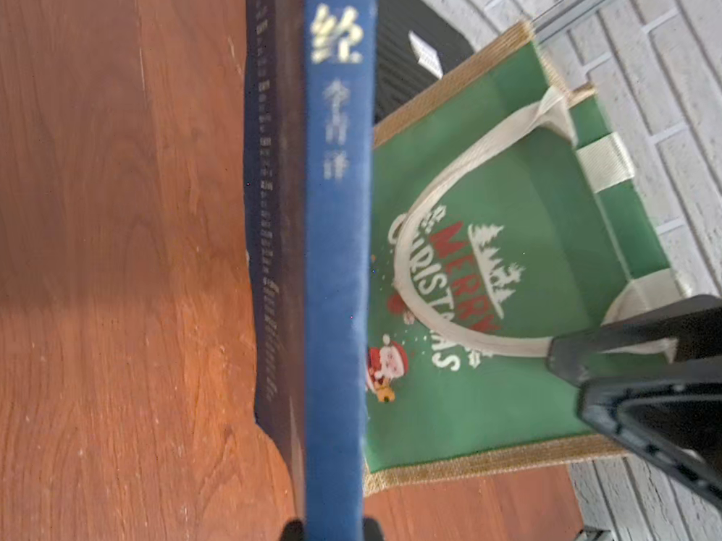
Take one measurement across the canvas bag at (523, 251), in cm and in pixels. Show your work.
Real span ≈ 26.4 cm
Endpoints: (521, 24), (526, 467)
Span in the image = √((526 − 521)² + (467 − 24)²) = 443 px
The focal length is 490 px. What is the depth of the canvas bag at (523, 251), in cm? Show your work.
Distance from the camera = focal length × real span / span in the image = 490 × 26.4 / 443 = 29.2 cm
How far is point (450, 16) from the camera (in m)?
0.746
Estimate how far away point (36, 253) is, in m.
0.276
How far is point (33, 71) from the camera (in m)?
0.311
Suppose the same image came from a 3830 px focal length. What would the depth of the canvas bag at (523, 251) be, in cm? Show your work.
Distance from the camera = focal length × real span / span in the image = 3830 × 26.4 / 443 = 228.2 cm
